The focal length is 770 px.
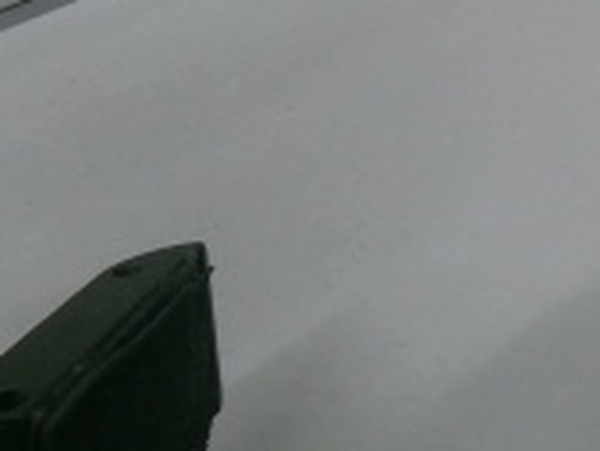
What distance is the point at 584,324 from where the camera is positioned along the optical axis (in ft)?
0.402

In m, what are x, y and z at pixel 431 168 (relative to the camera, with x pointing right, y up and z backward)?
(0.024, 0.010, -0.139)

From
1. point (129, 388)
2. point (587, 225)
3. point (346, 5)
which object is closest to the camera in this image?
point (129, 388)

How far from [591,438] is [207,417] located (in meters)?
0.061

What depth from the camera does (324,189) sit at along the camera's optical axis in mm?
139

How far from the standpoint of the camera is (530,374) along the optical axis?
0.120 m

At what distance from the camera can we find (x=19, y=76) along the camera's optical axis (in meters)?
0.156

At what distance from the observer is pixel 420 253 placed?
0.432 ft

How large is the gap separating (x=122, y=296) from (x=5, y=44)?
0.314 feet

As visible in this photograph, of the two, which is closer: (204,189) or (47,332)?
(47,332)

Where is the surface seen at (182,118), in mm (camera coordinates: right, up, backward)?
(-21, 20, -149)

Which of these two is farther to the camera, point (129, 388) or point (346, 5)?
point (346, 5)

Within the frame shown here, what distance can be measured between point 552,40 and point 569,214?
40 mm

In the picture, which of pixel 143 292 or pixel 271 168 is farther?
pixel 271 168

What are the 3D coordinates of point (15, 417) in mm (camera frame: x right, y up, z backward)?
(-21, -15, -63)

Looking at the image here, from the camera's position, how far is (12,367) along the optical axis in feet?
0.233

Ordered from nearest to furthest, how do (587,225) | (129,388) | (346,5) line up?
(129,388) < (587,225) < (346,5)

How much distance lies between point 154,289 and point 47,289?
0.058m

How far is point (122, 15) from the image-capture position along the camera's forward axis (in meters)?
0.161

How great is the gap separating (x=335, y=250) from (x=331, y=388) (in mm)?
24

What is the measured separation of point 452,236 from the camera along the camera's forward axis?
0.133 metres

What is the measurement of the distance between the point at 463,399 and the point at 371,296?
0.075 ft

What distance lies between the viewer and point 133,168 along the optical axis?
0.145m
